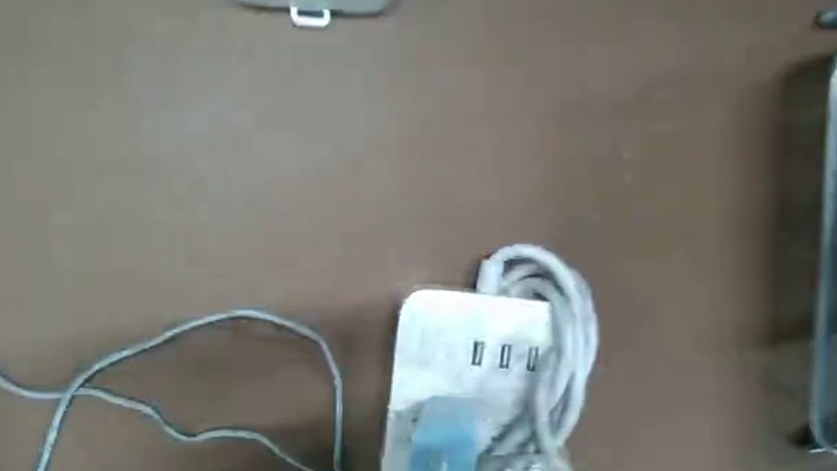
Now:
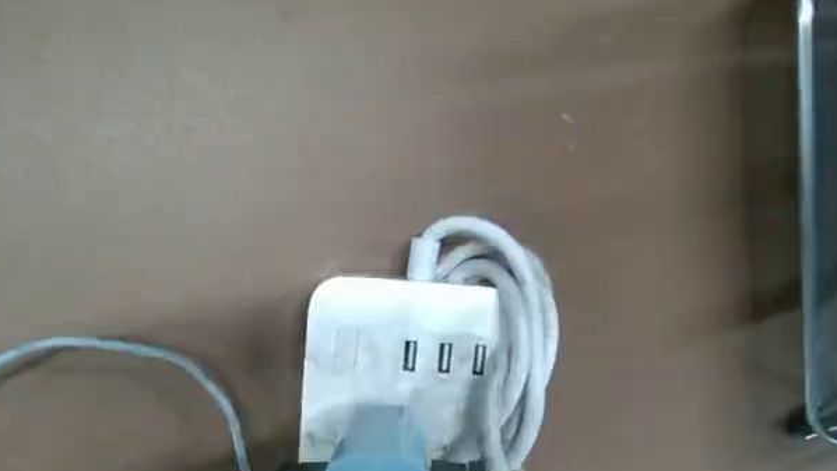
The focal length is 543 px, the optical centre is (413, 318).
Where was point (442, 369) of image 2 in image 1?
[502, 365]
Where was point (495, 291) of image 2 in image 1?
[547, 304]
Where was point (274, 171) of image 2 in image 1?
[385, 195]
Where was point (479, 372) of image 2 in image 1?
[532, 368]
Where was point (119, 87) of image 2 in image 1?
[279, 127]
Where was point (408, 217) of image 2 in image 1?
[480, 238]
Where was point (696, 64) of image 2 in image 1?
[739, 122]
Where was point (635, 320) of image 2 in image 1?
[666, 335]
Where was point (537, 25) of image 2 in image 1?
[604, 87]
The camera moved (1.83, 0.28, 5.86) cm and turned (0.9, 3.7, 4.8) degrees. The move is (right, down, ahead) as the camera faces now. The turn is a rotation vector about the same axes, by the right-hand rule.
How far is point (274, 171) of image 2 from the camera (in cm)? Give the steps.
Match in image 1: (385, 195)
Lens distortion: small
Corrected for the turn = (385, 195) rotated by (-0.9, -3.7, -4.8) degrees = (340, 207)
Disparity in x = 340 - 274 = 66 px
Pixels from centre = 340 - 413 = -73 px
Depth = (focal length * move right - pixels from centre * move ahead) / disparity = (543 * 1.83 - (-73) * 5.86) / 66 = (993.69 - (-427.78)) / 66 = 1421.47 / 66 = 21.5 cm
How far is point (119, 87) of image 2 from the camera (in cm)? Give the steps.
Match in image 1: (279, 127)
Lens distortion: small
Corrected for the turn = (279, 127) rotated by (-0.9, -3.7, -4.8) degrees = (226, 146)
Disparity in x = 226 - 119 = 107 px
Pixels from centre = 226 - 413 = -187 px
Depth = (focal length * move right - pixels from centre * move ahead) / disparity = (543 * 1.83 - (-187) * 5.86) / 107 = (993.69 - (-1095.82)) / 107 = 2089.51 / 107 = 19.5 cm
